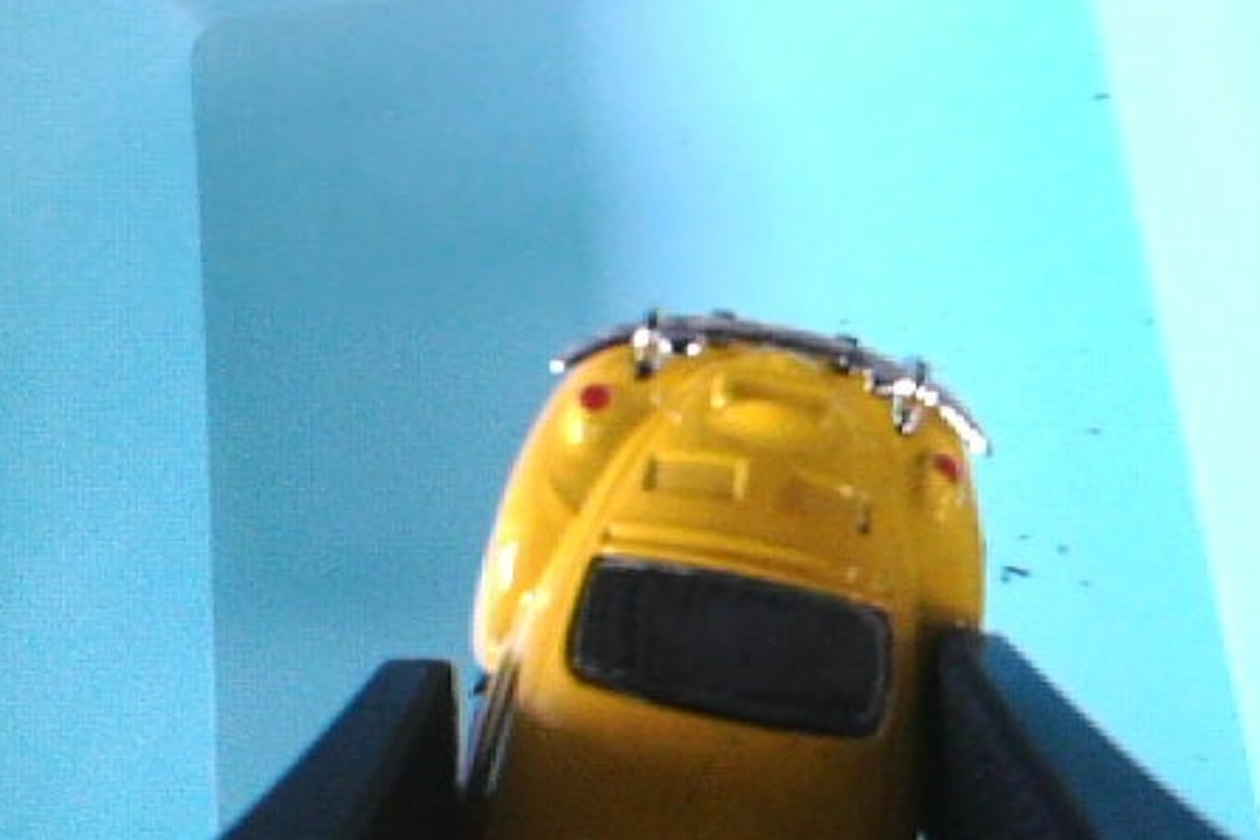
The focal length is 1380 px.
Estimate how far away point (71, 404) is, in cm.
27.4
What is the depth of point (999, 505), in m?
0.303
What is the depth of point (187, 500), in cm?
31.2
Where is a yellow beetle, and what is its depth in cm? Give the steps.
Location: (737, 548)
Endpoints: (485, 704), (918, 761)
Size in pixels = √((918 − 485)² + (761 − 704)²) = 437 px
Actual size ≈ 3.5 cm
Depth = focal length × actual size ÷ size in pixels = 1380 × 3.5 ÷ 437 = 11.1 cm
